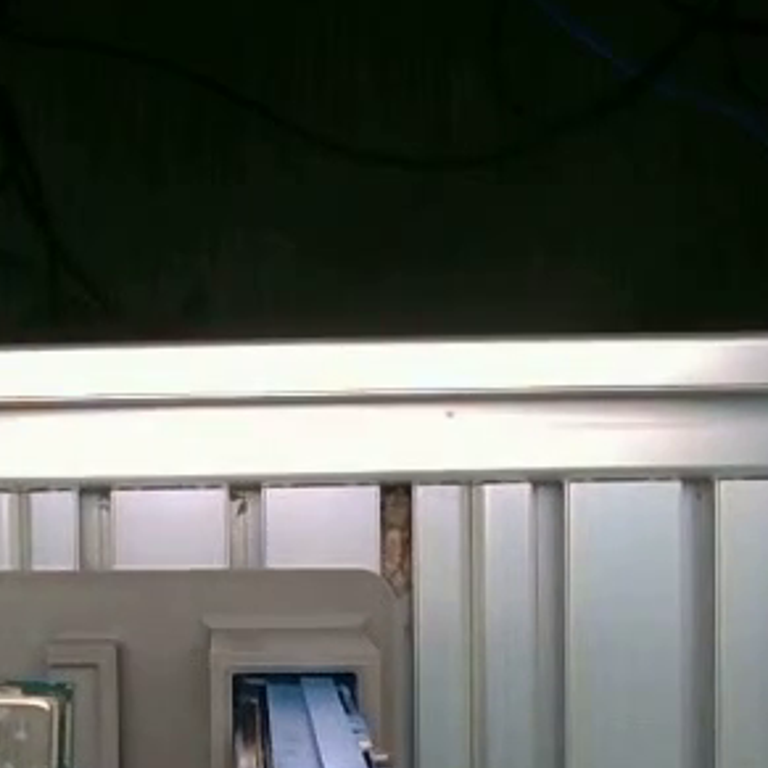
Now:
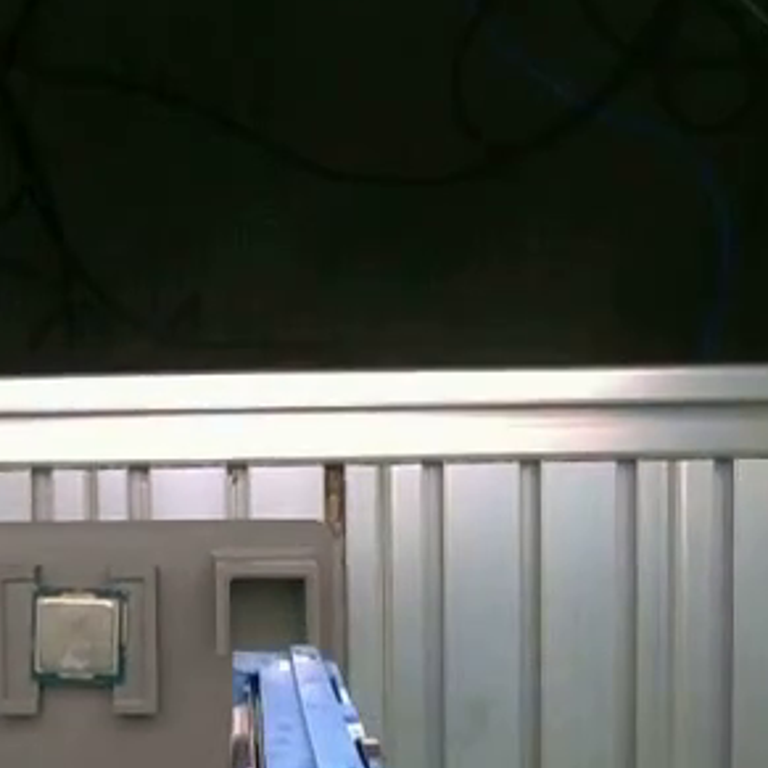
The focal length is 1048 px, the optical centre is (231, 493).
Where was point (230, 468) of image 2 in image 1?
[234, 490]
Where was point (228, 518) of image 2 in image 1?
[231, 568]
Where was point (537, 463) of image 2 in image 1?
[707, 483]
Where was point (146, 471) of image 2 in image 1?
[106, 494]
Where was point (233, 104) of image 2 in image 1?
[243, 75]
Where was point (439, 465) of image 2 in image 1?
[556, 485]
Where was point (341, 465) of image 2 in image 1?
[405, 485]
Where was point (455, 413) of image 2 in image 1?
[581, 406]
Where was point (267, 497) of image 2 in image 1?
[291, 536]
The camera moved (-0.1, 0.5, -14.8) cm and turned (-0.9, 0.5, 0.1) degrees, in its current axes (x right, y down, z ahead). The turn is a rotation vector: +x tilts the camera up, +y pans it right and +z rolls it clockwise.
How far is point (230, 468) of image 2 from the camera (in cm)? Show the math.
Match in image 1: (234, 490)
Lens distortion: small
With the camera's turn undone = (234, 490) rotated by (0.9, -0.5, -0.1) degrees = (225, 474)
Disparity in y = 474 - 468 = 6 px, too small to triangulate
Estimated depth ≈ 42.3 cm
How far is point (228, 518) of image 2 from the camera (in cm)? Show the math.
Match in image 1: (231, 568)
Lens distortion: small
With the camera's turn undone = (231, 568) rotated by (0.9, -0.5, -0.1) degrees = (222, 551)
Disparity in y = 551 - 518 = 33 px
Pixels from centre = 551 - 493 = 58 px
Depth = (focal length × move down - pixels from centre × move ahead) / disparity = (1048 × 0.5 - 58 × (-14.8)) / 33 = (524 - (-858.4)) / 33 = 1382.4 / 33 = 41.9 cm
